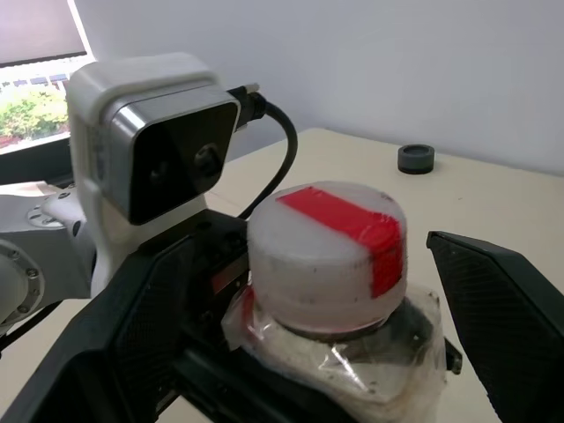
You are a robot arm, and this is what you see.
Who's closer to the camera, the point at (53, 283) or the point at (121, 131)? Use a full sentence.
Of the point at (53, 283) and the point at (121, 131), the shallower in depth is the point at (121, 131).
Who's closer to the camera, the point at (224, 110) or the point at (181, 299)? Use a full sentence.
Of the point at (224, 110) and the point at (181, 299), the shallower in depth is the point at (181, 299).
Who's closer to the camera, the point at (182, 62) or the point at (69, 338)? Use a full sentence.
Of the point at (182, 62) and the point at (69, 338), the shallower in depth is the point at (69, 338).
